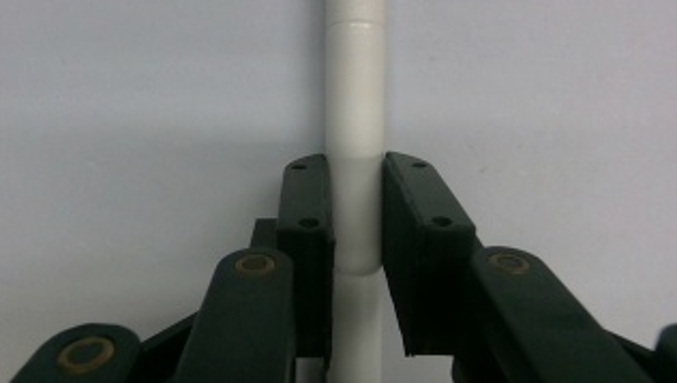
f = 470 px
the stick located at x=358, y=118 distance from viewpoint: 9.6 centimetres
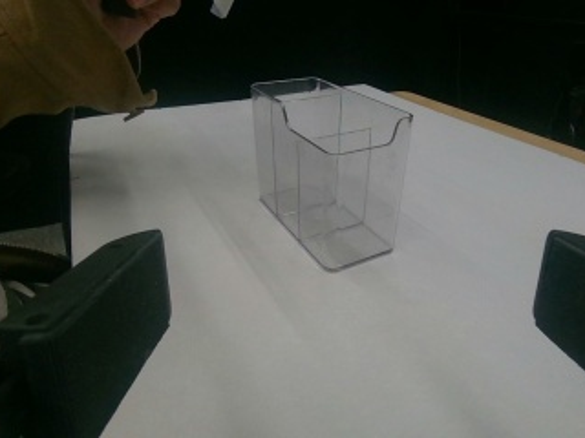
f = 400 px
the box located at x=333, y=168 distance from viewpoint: 23.4 centimetres
